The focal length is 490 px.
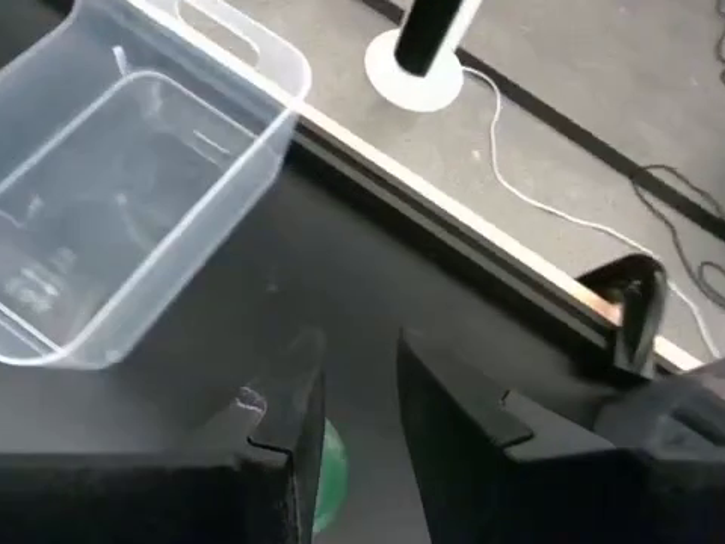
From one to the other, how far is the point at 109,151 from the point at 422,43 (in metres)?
1.25

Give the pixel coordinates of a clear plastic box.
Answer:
[83, 227]

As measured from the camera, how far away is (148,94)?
1.018 ft

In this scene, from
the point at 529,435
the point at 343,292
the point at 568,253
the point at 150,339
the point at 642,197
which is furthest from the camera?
the point at 642,197

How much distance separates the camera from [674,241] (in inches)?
59.25

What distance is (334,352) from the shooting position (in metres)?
0.28

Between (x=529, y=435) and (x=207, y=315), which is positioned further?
(x=207, y=315)

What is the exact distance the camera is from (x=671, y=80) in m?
1.75

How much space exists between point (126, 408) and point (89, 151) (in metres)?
0.16

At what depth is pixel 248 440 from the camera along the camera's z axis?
0.196ft

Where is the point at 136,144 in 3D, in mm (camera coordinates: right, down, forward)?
(-141, -80, 297)

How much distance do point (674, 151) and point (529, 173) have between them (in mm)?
539

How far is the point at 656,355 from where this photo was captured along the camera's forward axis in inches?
12.08

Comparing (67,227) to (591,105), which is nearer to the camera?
(67,227)

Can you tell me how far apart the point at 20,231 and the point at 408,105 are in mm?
1313

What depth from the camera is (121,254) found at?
0.27 m

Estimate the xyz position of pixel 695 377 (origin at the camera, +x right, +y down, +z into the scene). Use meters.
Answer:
(0.165, 0.052, 0.257)

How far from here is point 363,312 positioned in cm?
29.7
